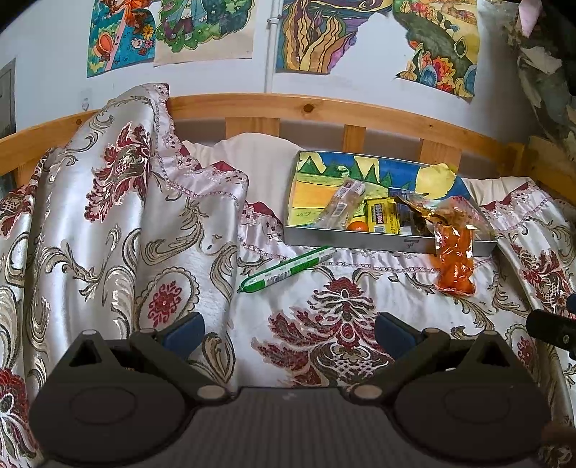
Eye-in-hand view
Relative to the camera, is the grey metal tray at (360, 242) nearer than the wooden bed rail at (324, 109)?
Yep
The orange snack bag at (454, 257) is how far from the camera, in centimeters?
Approximately 31.8 centimeters.
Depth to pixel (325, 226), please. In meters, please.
Somewhere near 0.387 meters.
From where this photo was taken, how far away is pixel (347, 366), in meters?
The depth is 0.216 meters.
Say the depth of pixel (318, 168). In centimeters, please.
I'd say 53.0 centimeters.
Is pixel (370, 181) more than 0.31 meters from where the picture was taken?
Yep
